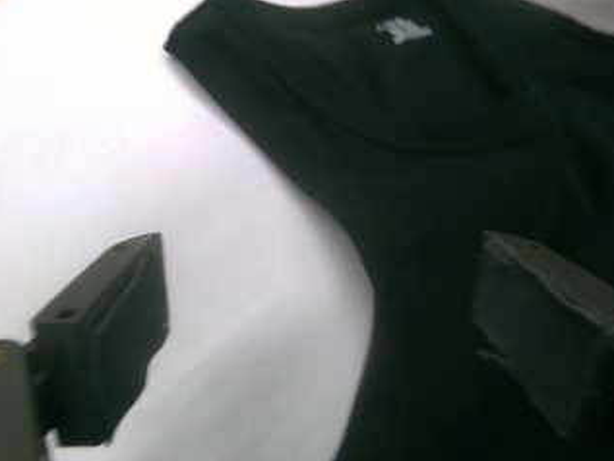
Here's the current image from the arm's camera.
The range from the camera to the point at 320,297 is 14.5 centimeters.
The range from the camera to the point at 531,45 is 23.2 centimeters.
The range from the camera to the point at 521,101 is 19.8 centimeters.
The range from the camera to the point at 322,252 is 15.6 centimeters.
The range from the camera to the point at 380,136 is 18.5 centimeters.
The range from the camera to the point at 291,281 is 14.8 centimeters.
